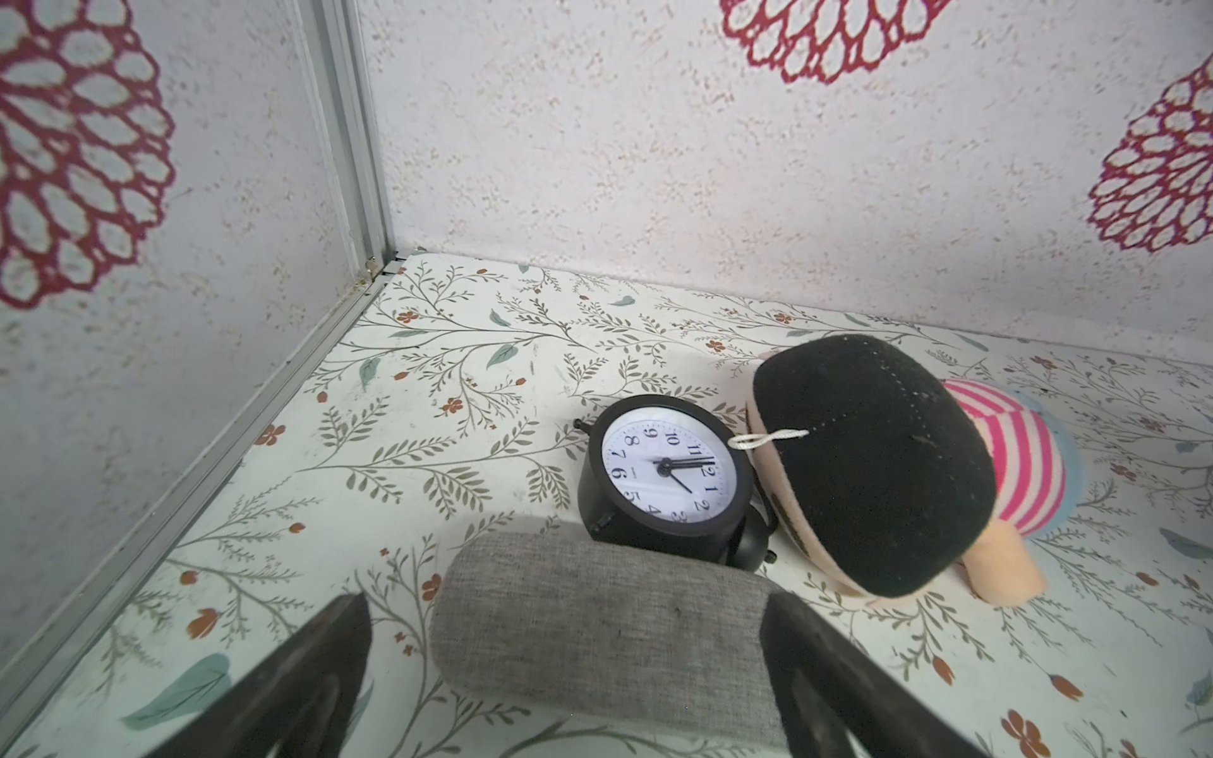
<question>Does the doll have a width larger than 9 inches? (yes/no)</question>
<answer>No</answer>
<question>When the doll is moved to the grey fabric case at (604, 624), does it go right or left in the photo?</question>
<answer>left</answer>
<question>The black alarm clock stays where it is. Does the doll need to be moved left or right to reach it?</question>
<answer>left</answer>
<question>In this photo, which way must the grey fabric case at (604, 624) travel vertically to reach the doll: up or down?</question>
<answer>up</answer>
